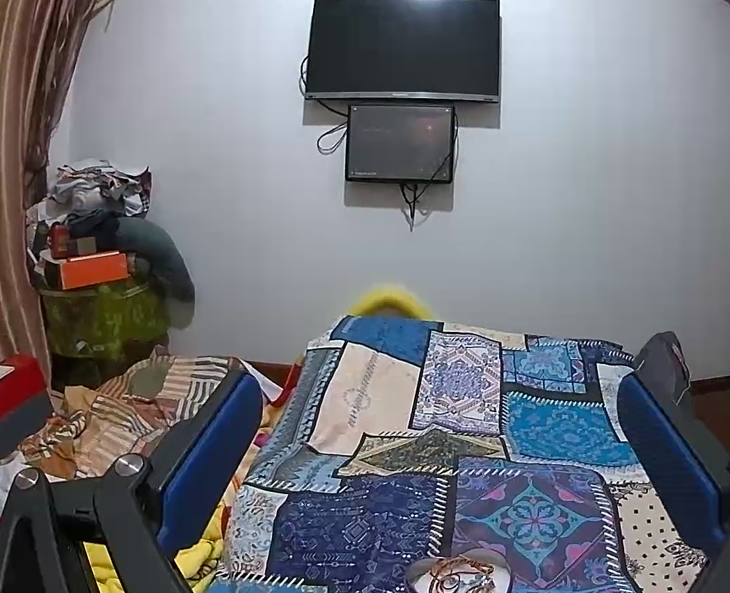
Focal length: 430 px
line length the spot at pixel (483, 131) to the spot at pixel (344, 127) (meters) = 0.54
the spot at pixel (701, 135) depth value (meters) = 1.34
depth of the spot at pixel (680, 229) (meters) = 1.47
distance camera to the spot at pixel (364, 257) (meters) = 1.69
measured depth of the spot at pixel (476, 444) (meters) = 0.63
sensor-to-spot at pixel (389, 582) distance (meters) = 0.36
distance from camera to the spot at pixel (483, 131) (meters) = 1.50
